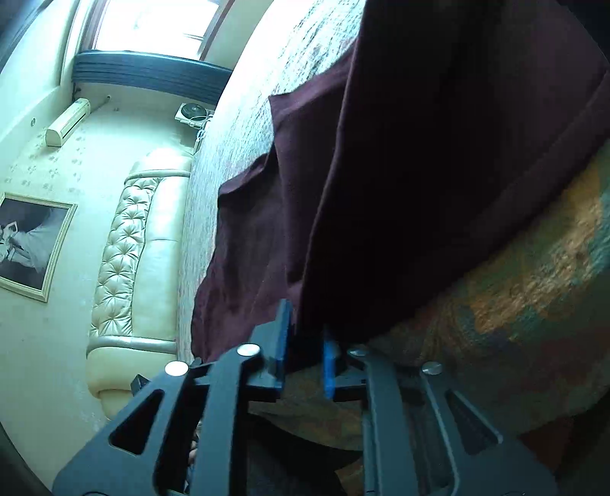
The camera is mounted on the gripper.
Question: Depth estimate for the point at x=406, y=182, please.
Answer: About 9.8 cm.

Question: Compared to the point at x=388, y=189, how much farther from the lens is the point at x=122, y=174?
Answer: About 150.1 cm.

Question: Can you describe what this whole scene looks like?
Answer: A dark two-jawed gripper reaches toward a dark maroon piece of cloth lying on a patterned surface. The view is tilted sideways, showing a pale room with a tufted cream piece of furniture, a framed picture on the wall and a bright window. A long white unit that looks like an air conditioner is mounted high on the wall.

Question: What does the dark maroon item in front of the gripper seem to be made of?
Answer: It seems to be made of soft woven fabric.

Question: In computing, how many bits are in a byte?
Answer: Eight bits

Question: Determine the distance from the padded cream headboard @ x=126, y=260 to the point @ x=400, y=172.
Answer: About 153.5 cm.

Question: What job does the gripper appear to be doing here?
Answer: It seems to be handling or folding a piece of dark cloth.

